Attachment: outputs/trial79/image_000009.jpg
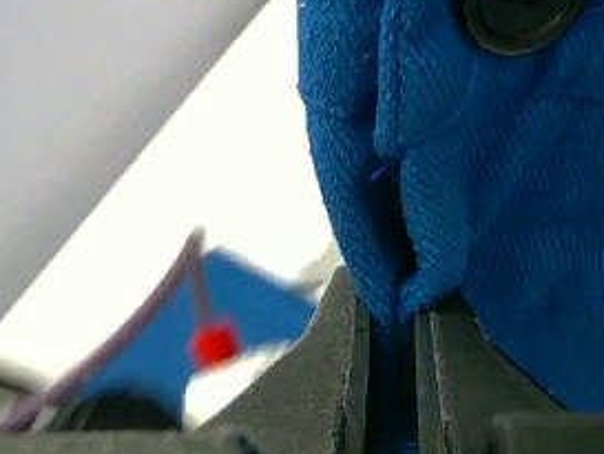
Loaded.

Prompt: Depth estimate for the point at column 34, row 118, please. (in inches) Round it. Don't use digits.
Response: Thirty-seven inches

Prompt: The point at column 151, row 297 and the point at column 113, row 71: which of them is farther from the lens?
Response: The point at column 113, row 71

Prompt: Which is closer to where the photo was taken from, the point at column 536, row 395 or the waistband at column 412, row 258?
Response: The point at column 536, row 395

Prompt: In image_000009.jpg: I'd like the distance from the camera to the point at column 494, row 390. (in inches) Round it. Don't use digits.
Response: Four inches

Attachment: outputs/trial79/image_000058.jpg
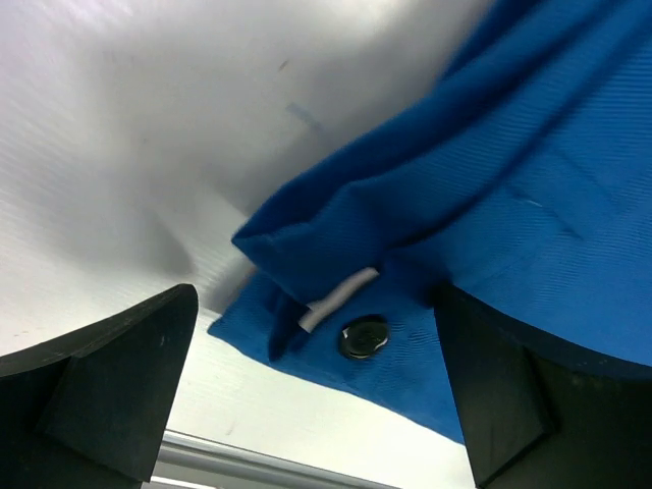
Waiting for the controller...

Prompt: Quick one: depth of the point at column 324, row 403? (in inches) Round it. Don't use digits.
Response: Nine inches

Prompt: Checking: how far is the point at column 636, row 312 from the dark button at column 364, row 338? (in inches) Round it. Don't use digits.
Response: Five inches

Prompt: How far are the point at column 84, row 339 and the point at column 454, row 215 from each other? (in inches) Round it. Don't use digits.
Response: Four inches

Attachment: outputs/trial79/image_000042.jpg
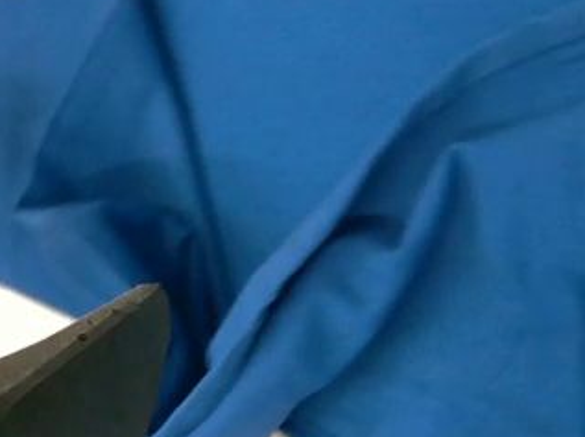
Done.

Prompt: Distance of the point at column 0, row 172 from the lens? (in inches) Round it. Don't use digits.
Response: Twenty-three inches

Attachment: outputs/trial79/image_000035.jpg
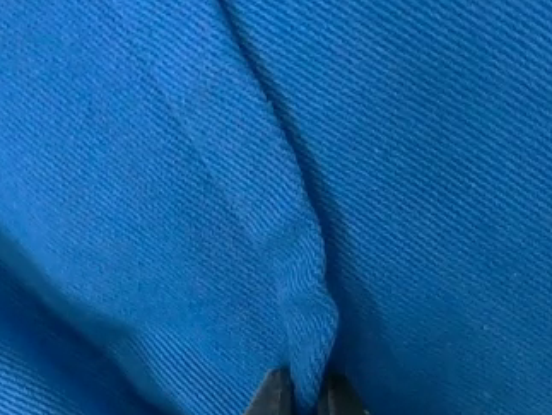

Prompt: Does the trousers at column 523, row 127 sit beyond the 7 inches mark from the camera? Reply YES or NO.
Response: NO

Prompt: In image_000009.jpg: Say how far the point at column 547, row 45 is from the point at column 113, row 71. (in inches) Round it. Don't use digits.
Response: Thirty-six inches

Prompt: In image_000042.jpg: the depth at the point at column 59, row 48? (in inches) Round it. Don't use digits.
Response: Twenty inches

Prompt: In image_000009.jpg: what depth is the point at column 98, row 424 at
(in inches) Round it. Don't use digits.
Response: Twelve inches

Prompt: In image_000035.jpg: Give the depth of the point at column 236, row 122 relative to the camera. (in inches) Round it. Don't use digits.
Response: Five inches

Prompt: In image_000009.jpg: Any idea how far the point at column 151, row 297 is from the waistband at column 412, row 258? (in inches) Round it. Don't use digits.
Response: Twenty-six inches

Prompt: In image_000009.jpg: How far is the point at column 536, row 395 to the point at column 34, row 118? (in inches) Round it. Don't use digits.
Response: Thirty-six inches

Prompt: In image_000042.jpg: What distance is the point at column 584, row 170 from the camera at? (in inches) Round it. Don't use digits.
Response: Twelve inches

